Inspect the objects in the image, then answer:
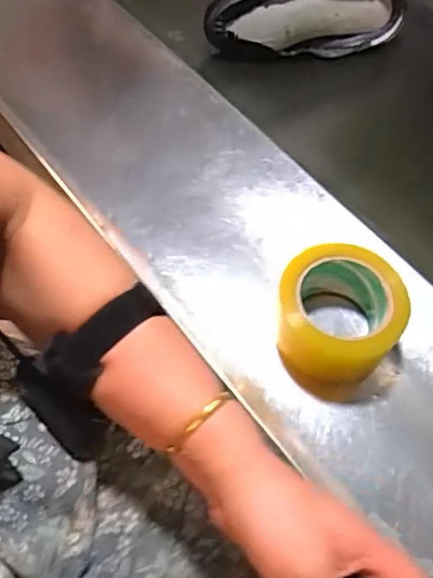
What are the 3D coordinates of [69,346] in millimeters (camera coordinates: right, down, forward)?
(-85, 33, 311)

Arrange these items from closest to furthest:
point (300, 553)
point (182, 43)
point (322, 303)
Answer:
point (300, 553)
point (322, 303)
point (182, 43)

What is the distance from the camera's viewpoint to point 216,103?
649mm

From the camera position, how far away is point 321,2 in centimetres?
73.1

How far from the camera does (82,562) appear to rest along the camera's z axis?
0.34 m

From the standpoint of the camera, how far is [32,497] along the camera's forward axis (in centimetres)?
32.9

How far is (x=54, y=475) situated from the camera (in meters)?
0.34

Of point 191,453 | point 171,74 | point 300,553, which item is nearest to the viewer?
point 300,553

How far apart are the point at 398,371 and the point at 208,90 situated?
39.8cm

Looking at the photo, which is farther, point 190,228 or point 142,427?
point 190,228

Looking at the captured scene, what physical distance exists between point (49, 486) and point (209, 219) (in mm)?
329

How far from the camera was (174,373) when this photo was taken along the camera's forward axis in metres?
0.31

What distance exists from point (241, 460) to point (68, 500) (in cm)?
12.9

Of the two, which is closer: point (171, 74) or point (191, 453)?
point (191, 453)

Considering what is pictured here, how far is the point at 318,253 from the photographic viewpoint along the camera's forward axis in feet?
1.58

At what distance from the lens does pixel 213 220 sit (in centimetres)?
57.7

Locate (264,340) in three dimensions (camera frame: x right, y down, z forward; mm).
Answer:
(44, 47, 498)

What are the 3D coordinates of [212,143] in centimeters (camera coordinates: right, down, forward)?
(-0.4, -16.7, 62.1)

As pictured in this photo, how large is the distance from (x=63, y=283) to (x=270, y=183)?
34.2 cm

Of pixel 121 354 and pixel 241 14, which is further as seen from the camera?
pixel 241 14

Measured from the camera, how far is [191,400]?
0.31 m

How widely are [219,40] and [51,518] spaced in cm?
63.7

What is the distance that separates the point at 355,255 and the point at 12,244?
29.4cm
